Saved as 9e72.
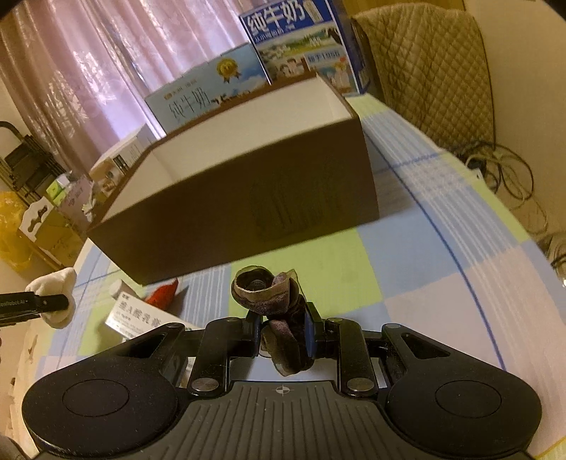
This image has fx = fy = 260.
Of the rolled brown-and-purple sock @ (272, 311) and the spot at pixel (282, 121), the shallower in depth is the rolled brown-and-purple sock @ (272, 311).
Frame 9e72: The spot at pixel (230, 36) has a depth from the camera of 108.9 cm.
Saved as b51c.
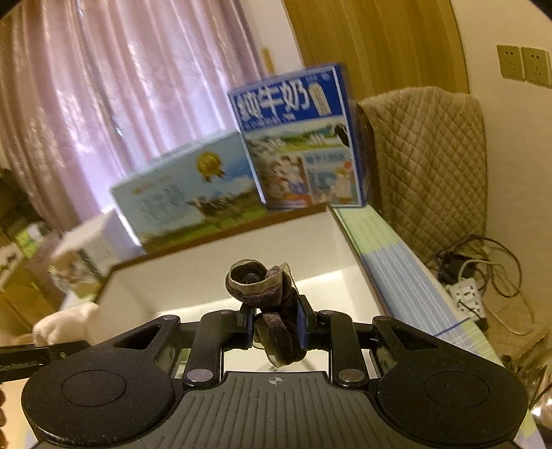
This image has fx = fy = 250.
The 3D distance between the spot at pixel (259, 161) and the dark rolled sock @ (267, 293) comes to 44.7 cm.
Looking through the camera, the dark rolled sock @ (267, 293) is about 11.7 cm away.
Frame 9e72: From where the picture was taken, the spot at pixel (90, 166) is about 149.0 cm away.
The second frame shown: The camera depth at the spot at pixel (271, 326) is 11.3 cm.
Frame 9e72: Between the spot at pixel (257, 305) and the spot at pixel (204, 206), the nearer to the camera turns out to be the spot at pixel (257, 305).
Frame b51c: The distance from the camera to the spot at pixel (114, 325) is 31.2 cm.
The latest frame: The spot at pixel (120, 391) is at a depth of 4.5 cm.
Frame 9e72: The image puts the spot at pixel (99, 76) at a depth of 108.8 cm.
